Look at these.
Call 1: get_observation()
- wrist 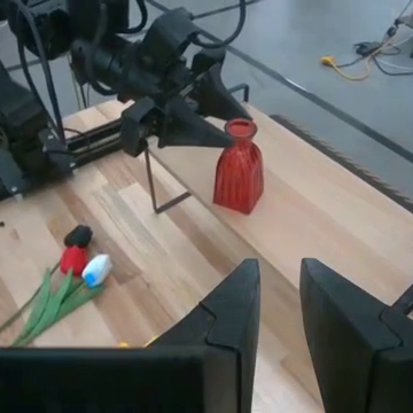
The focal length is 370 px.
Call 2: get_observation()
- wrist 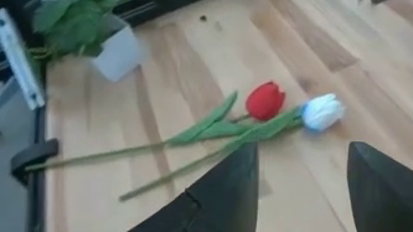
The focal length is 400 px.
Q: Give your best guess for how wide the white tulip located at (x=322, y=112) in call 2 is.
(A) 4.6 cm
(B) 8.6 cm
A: A
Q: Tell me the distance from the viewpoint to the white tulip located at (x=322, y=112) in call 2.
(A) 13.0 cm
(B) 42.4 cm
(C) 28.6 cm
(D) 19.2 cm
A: B
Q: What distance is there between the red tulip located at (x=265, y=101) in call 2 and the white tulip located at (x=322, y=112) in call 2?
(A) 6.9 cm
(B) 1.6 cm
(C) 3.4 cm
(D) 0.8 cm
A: A
